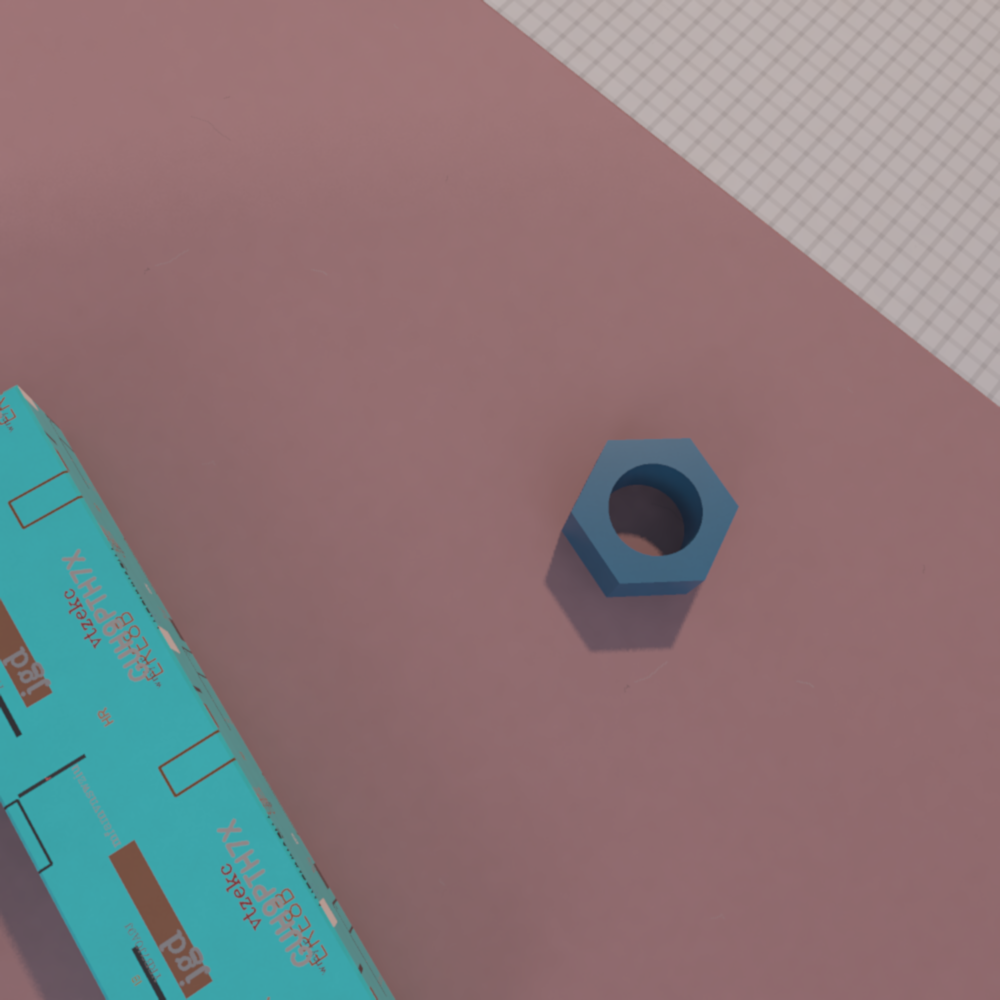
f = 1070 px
1. In three-dimensional space, how far apart are the nut seen at (671, 478) and the spot at (22, 662)? I need it in cm.
approx. 16.7 cm
2. Compare the spot at (482, 600) with the spot at (79, 752): which one is closer to the camera?
the spot at (79, 752)
3. what depth is the nut seen at (671, 478) at
I need it in cm.
approx. 28.9 cm
4. From this vantage point, how far off is the spot at (393, 795)? I need it in cm.
approx. 27.4 cm
5. what depth is the spot at (14, 598) at
I need it in cm.
approx. 24.7 cm
6. At what distance from the camera does the spot at (528, 849) appear? I need it in cm.
approx. 27.3 cm
7. From the viewpoint of this shot, is the spot at (22, 662) under 12 cm away?
no
8. For this image, determine the depth of the spot at (237, 695). I need it in cm.
approx. 27.8 cm
